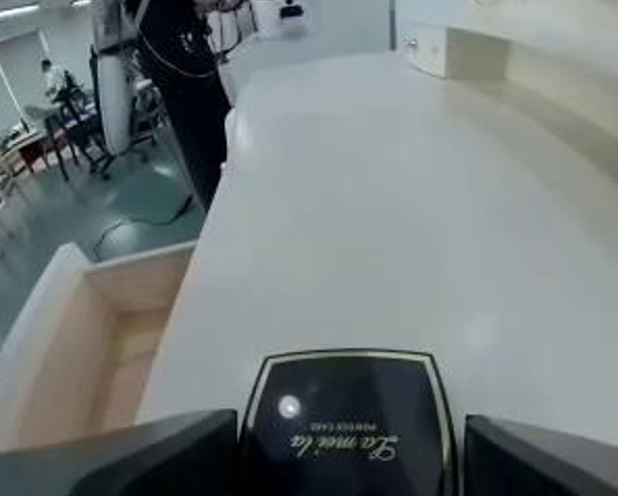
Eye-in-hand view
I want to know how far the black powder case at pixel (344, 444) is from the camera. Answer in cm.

Roughly 8.9 centimetres

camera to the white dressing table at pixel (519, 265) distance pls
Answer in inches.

Roughly 5.3 inches

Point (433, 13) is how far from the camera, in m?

Roughly 0.565 metres

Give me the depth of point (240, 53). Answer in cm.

Roughly 101.0 centimetres

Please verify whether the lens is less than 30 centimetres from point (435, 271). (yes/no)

Yes

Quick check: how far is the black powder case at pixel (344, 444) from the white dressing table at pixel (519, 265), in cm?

Roughly 11.8 centimetres

